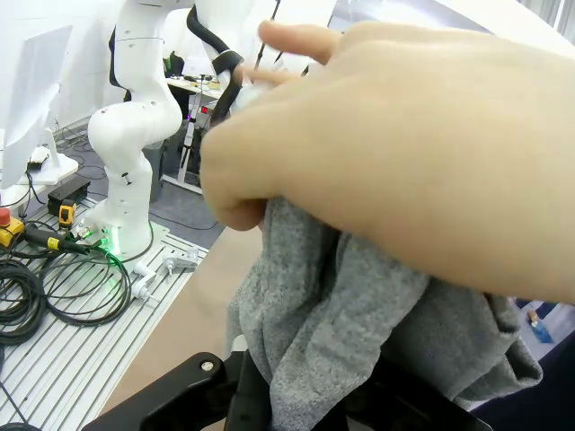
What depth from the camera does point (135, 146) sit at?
63.5 cm

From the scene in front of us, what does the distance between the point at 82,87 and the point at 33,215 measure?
285.7cm

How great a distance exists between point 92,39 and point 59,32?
8.700ft

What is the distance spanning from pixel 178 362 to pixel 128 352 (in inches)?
8.00

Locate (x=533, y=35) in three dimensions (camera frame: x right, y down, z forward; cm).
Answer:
(287.2, -219.6, 252.0)

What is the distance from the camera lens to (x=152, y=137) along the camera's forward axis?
2.201ft

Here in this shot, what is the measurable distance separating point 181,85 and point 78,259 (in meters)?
1.90

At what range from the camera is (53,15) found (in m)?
1.87

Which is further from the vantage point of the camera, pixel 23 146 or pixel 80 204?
pixel 80 204

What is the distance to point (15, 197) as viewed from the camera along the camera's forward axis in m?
0.70

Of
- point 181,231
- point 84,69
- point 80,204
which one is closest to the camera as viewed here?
point 80,204

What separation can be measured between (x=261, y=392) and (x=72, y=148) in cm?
345.6

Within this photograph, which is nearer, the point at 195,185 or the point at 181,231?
the point at 181,231

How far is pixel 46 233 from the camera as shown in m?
0.67

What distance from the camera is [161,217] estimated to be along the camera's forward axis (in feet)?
7.52

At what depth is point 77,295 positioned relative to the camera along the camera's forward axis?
62.4 centimetres

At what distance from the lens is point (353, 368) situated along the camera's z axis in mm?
70

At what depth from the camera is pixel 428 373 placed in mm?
88

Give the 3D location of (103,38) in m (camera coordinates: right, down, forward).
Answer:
(-1.964, -1.980, 2.677)

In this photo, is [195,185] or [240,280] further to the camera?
[195,185]

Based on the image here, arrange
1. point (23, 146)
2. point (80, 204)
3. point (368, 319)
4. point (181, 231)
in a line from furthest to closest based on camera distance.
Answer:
point (181, 231) → point (80, 204) → point (23, 146) → point (368, 319)

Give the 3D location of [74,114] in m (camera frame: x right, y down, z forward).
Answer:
(-2.295, -1.171, 2.828)

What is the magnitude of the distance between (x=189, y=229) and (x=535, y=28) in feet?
14.00
